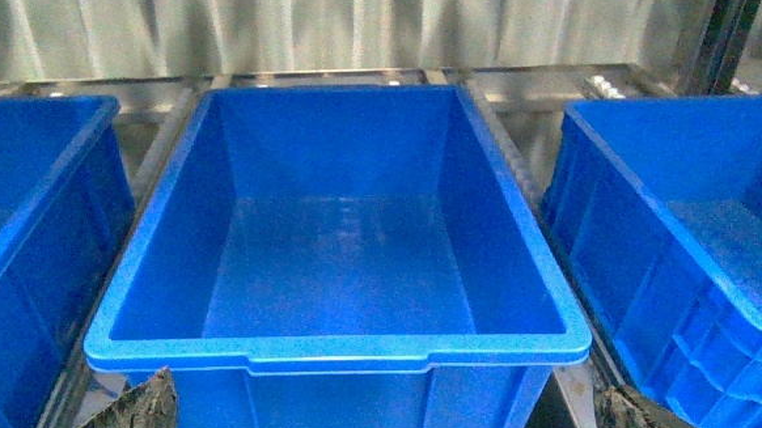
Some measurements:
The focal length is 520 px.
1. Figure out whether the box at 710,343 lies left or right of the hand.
right
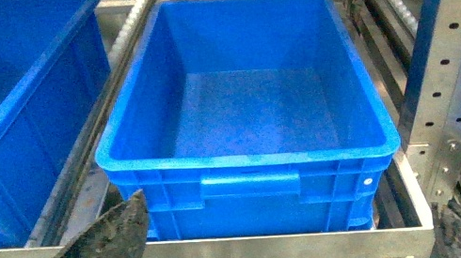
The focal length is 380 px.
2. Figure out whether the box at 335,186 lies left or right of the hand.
right
